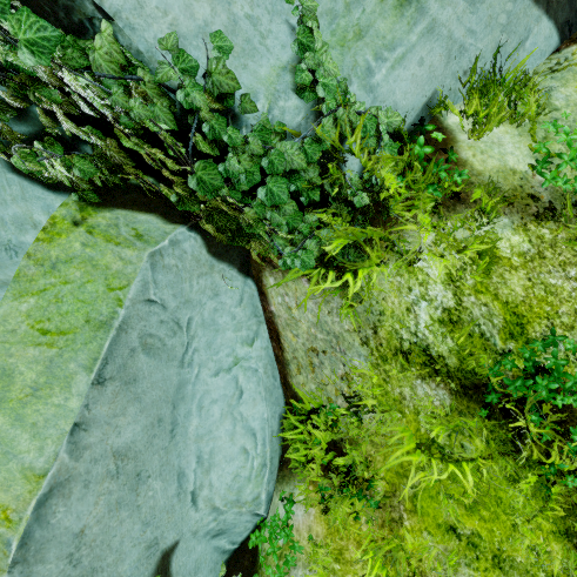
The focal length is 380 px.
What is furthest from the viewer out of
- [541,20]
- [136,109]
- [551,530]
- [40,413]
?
[541,20]

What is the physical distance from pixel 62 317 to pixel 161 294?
593 millimetres

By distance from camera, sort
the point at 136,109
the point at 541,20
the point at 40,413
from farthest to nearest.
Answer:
the point at 541,20 → the point at 40,413 → the point at 136,109

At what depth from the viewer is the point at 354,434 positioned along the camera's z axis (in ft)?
9.42

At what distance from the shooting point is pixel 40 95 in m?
2.04

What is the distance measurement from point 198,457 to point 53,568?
1.06 m

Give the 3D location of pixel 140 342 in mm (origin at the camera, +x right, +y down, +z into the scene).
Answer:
(-973, 358, 2545)

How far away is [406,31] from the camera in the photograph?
2.53m

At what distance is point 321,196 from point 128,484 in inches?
89.9

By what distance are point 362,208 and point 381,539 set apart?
244cm

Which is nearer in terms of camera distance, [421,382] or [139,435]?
[139,435]

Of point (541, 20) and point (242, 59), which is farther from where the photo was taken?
point (541, 20)

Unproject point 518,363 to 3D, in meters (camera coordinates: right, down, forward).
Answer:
(1.64, 0.54, 2.59)

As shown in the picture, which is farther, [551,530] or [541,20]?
[541,20]

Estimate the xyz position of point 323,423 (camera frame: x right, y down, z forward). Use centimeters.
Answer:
(31, 116, 320)

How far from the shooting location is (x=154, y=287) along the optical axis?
262 centimetres

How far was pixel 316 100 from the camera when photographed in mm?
2439

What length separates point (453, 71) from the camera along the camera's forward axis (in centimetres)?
275

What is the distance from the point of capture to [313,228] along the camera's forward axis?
2586mm

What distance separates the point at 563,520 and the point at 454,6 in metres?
3.49

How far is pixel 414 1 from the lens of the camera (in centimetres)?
249

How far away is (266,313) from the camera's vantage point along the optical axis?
3.37 meters

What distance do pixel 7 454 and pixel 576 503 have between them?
3.36 m
